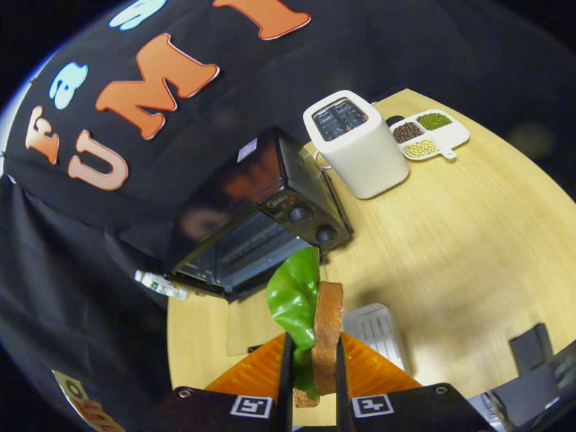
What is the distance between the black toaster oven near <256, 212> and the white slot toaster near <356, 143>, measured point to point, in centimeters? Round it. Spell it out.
eighteen centimetres
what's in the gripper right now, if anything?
green leaf-like piece and brown bread-like slice
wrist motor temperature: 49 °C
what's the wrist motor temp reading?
49 °C
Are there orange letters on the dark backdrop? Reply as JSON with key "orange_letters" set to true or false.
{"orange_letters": true}
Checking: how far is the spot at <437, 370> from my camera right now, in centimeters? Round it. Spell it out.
nineteen centimetres
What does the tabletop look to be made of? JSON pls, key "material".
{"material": "wood"}
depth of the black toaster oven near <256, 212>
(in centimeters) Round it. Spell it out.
thirty-one centimetres
